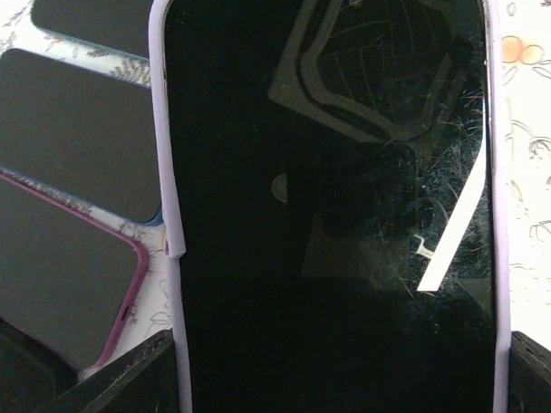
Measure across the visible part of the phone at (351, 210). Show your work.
Real size: about 7.0 cm
Opposite edges: (163, 216), (501, 207)
Size in pixels = sqrt((501 - 163)^2 + (216 - 207)^2) = 338 px
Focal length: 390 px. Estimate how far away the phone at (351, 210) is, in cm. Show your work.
Distance = focal length * real size / size in pixels = 390 * 7.0 / 338 = 8.1 cm
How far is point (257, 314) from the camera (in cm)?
8.2
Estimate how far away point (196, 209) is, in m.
0.082
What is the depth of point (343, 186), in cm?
8.2
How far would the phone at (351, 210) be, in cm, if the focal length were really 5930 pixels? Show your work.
Distance = focal length * real size / size in pixels = 5930 * 7.0 / 338 = 122.8 cm
